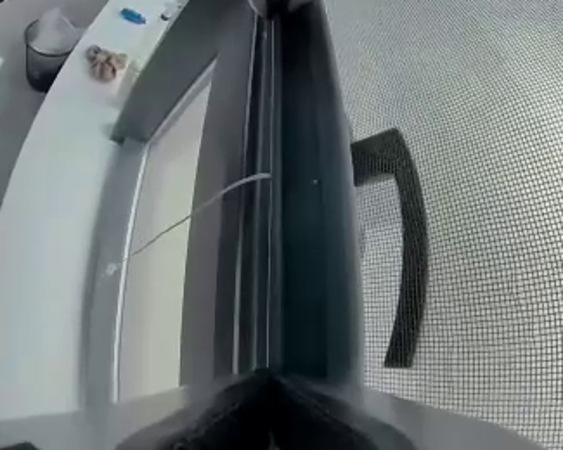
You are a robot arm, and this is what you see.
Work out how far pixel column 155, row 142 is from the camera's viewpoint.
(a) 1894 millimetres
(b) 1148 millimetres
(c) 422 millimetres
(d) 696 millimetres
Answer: (d)
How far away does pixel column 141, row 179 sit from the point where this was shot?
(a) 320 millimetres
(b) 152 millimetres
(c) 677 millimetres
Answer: (c)
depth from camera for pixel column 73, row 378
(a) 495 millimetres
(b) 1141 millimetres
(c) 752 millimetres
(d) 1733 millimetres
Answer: (a)
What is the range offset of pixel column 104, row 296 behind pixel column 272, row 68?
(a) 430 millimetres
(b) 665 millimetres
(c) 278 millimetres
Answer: (a)
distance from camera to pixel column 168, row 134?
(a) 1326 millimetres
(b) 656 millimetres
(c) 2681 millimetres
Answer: (b)
